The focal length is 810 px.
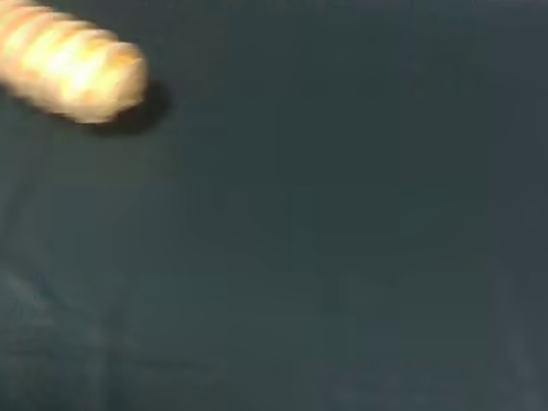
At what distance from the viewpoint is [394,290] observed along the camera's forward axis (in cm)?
44.9

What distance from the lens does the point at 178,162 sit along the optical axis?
20.34 inches

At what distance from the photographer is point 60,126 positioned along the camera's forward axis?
1.762ft

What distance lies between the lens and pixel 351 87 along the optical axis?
1.861 feet

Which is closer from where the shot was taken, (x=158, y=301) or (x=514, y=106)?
(x=158, y=301)

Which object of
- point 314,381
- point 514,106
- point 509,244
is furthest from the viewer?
point 514,106

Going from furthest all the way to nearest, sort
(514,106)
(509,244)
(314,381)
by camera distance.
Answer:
(514,106), (509,244), (314,381)

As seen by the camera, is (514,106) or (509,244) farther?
(514,106)

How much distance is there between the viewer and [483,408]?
39.9cm

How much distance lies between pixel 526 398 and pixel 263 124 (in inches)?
9.61

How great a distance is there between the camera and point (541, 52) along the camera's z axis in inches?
23.44

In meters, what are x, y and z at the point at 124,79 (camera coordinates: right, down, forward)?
(-0.091, -0.077, 0.513)

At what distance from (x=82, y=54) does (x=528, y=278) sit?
0.30 m

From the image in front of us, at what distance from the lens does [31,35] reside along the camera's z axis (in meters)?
0.53

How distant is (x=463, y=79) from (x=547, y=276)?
6.91 inches

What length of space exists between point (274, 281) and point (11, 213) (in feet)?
0.53

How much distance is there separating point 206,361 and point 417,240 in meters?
0.14

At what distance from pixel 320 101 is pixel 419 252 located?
0.14 metres

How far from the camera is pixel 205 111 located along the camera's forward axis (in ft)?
1.80

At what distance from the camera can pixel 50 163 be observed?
1.694 feet

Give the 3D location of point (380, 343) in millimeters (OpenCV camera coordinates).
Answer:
(56, 73, 426)

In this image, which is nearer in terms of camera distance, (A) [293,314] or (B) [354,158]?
(A) [293,314]

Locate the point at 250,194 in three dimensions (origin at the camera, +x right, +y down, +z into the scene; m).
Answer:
(-0.014, -0.007, 0.498)
